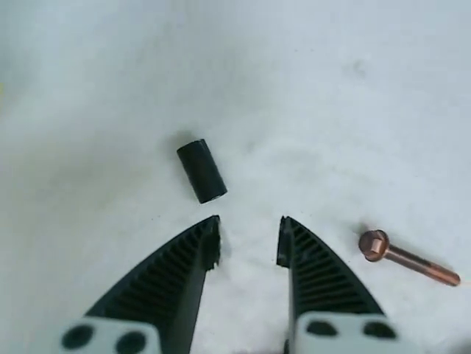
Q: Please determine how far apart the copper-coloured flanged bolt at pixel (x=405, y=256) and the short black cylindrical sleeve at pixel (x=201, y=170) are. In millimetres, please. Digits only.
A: 132
